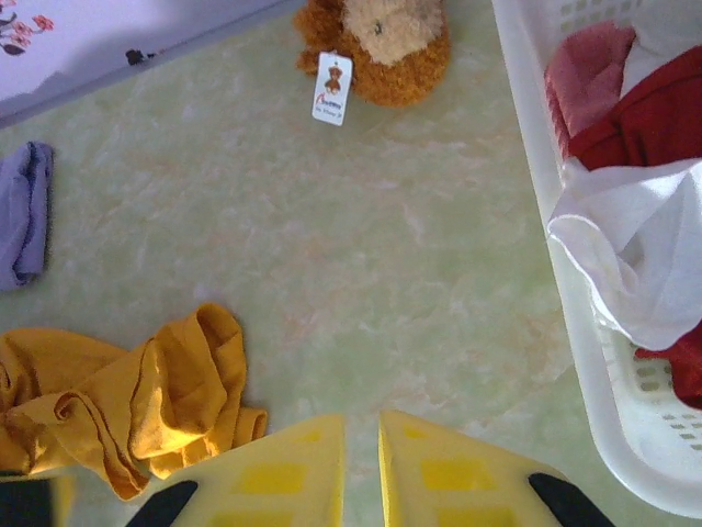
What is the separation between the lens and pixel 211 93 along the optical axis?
0.495 meters

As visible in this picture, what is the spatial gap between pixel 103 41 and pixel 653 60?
1.979 feet

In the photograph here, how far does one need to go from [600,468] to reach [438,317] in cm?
15.1

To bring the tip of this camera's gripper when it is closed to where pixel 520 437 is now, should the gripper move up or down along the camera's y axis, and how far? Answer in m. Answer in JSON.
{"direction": "down", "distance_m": 0.090}

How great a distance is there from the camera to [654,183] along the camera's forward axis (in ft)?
0.677

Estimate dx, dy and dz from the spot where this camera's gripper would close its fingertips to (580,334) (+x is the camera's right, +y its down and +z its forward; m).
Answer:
(0.115, 0.000, 0.126)

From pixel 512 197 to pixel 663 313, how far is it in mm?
154

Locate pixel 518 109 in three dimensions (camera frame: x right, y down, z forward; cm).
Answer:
(9.9, -9.3, 25.5)

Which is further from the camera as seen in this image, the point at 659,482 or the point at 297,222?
the point at 297,222

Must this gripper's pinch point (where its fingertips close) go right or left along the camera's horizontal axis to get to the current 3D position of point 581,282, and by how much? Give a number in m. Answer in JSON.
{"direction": "right", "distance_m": 0.117}

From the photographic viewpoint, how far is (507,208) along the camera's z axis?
348 millimetres

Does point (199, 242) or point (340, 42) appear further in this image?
point (199, 242)

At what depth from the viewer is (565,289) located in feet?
0.738

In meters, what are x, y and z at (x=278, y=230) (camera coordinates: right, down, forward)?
(-0.075, -0.034, 0.422)

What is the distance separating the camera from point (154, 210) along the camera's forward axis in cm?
48.8

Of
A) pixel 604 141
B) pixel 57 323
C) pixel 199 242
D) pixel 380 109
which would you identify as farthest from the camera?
pixel 57 323

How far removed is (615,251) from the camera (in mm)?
224

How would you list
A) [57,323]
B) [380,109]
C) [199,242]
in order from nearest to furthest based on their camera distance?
[380,109] → [199,242] → [57,323]

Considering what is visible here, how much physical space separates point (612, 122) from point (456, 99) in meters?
0.153

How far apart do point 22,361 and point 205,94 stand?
36.7 centimetres

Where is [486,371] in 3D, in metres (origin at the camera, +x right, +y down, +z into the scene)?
(0.102, 0.083, 0.328)

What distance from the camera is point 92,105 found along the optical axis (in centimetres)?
57.0

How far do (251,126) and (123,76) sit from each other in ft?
0.829

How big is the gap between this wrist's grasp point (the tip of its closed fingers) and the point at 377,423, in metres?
0.273

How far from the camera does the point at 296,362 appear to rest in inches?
15.15

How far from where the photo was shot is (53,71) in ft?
1.911

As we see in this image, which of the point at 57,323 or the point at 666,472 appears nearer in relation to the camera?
the point at 666,472
